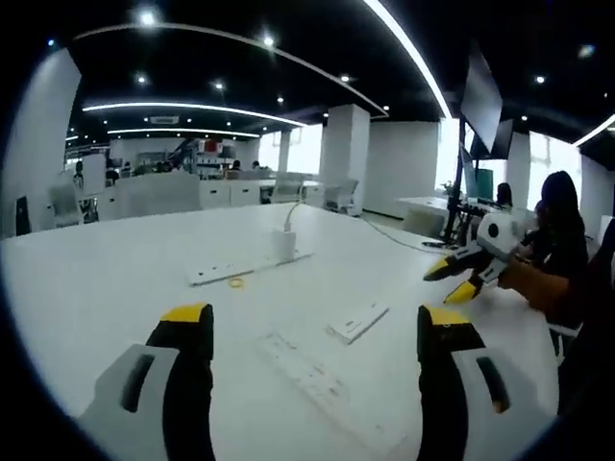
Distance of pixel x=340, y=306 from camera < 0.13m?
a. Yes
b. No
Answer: b. No
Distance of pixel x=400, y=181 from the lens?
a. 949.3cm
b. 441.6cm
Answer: b. 441.6cm
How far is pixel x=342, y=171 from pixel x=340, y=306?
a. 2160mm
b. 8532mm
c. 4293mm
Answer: c. 4293mm
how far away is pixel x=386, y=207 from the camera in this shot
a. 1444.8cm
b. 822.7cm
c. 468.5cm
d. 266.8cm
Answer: c. 468.5cm
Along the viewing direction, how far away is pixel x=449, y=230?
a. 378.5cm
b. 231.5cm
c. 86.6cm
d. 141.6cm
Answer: c. 86.6cm
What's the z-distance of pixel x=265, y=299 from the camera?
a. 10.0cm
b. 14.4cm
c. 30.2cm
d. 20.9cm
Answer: c. 30.2cm
